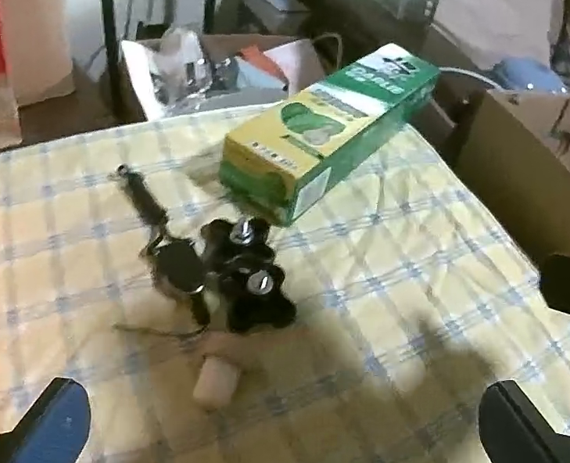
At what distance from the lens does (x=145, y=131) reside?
0.350 metres

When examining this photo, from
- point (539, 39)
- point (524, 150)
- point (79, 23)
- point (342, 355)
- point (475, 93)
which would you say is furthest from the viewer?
point (539, 39)

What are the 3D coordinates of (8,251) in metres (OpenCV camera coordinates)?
(-0.165, 0.011, 0.254)

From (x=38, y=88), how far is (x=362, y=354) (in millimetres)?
640

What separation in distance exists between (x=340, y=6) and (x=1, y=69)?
57.4 centimetres

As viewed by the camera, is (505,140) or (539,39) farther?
(539,39)

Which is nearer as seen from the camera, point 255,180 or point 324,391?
point 324,391

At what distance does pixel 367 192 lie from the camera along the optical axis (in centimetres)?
33.8

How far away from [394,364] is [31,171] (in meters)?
0.266

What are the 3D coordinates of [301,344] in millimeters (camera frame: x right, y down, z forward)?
(9, 58, 244)

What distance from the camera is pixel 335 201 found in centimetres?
32.7

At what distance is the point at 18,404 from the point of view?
7.60 inches

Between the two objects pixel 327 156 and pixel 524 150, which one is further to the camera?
pixel 524 150

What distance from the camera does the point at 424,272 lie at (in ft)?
0.963

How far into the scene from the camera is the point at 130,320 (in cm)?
23.8

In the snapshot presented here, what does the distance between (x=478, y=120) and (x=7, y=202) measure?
0.374 meters

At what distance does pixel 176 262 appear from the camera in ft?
0.850

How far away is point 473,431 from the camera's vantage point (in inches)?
8.64

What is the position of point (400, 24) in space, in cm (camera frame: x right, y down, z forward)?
(17.1, -30.8, 65.6)

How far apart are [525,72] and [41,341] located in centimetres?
92.2

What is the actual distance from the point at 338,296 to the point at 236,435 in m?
0.101

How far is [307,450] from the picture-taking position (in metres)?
0.204

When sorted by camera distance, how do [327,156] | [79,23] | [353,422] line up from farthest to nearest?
[79,23] → [327,156] → [353,422]
